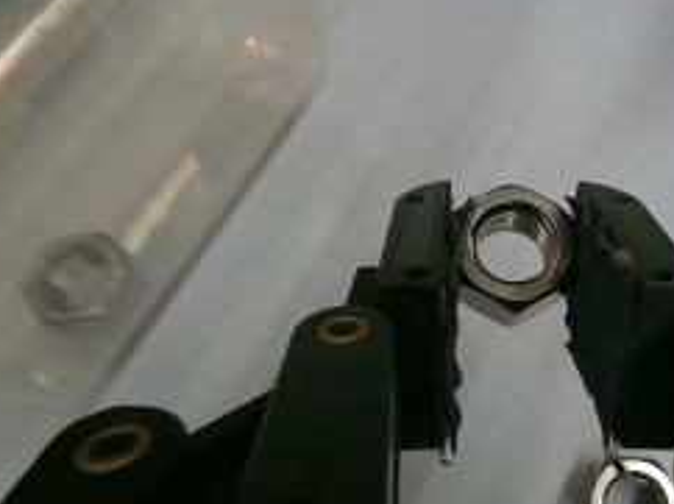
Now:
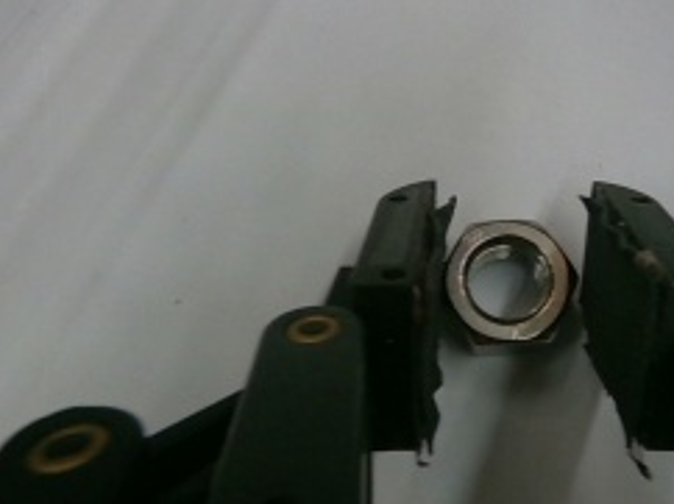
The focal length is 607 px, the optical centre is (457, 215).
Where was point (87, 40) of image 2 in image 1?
[320, 255]
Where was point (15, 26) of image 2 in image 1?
[265, 239]
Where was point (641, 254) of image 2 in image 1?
on the gripper
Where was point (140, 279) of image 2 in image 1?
hidden
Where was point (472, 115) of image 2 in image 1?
hidden
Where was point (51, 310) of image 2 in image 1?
hidden
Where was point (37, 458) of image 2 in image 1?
on the gripper
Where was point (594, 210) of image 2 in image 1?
on the gripper
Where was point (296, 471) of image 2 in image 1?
on the gripper
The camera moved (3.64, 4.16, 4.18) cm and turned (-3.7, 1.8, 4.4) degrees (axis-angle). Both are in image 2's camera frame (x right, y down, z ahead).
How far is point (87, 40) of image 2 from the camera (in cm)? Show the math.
In image 1: (320, 255)
Lens distortion: small
With the camera's turn undone = (320, 255) rotated by (3.7, -1.8, -4.4) degrees = (302, 227)
Shift in x = 302 - 87 = 215 px
Pixels from centre = 302 - 457 = -155 px
Depth = (focal length * move right - pixels from centre * move ahead) / shift = (607 * 3.64 - (-155) * 4.18) / 215 = (2209.48 - (-647.9)) / 215 = 2857.38 / 215 = 13.3 cm
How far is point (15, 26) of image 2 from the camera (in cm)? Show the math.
In image 1: (265, 239)
Lens distortion: small
With the camera's turn undone = (265, 239) rotated by (3.7, -1.8, -4.4) degrees = (245, 215)
Shift in x = 245 - 15 = 230 px
Pixels from centre = 245 - 457 = -212 px
Depth = (focal length * move right - pixels from centre * move ahead) / shift = (607 * 3.64 - (-212) * 4.18) / 230 = (2209.48 - (-886.16)) / 230 = 3095.64 / 230 = 13.5 cm
